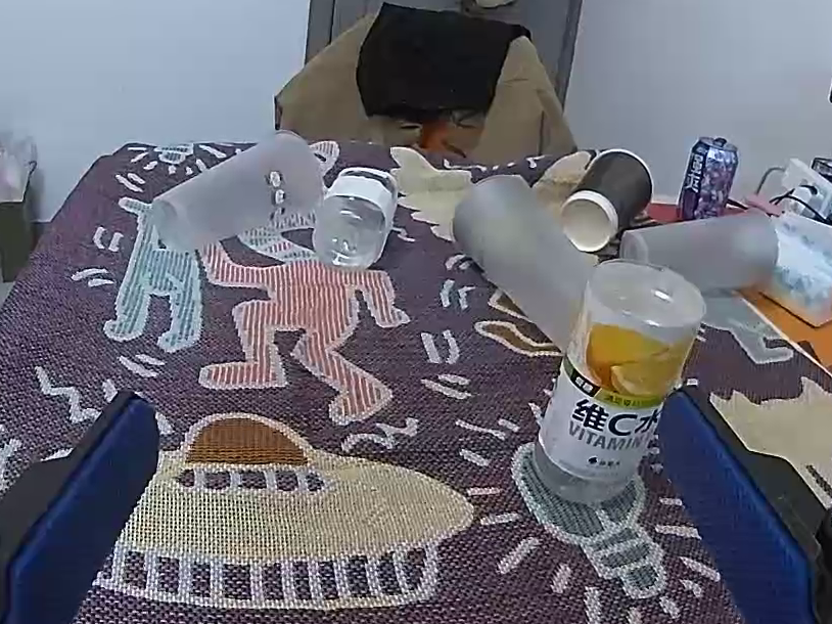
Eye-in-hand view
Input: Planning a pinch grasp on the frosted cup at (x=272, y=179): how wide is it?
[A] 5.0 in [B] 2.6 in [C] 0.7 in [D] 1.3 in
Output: B
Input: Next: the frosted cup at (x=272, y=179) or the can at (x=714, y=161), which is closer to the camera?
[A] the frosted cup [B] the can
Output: A
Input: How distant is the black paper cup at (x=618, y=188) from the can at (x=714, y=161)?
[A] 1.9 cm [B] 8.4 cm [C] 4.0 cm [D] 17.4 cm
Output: D
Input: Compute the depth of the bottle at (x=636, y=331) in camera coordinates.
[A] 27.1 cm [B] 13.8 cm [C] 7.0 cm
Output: A
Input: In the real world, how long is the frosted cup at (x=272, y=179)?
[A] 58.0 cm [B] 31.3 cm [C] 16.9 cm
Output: C
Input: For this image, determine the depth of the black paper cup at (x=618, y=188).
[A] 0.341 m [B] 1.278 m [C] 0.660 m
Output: C
